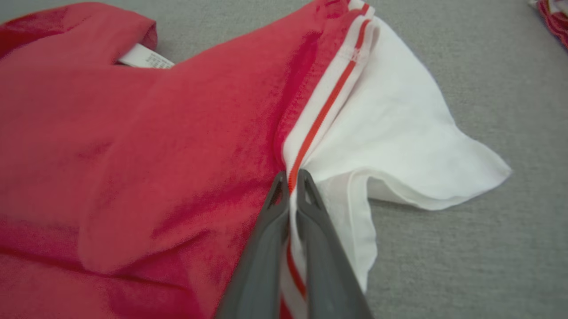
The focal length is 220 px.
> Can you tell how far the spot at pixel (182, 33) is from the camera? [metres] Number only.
0.184
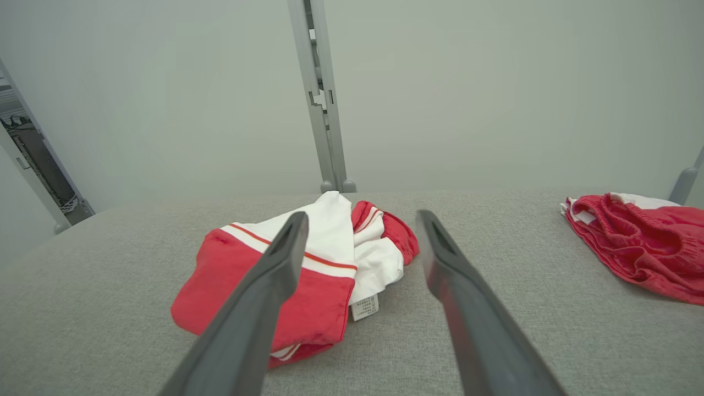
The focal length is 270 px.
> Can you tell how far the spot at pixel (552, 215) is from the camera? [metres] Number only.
0.356
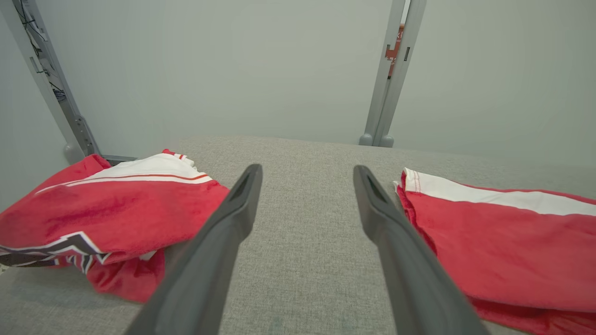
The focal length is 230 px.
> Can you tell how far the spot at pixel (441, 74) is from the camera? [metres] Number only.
0.614
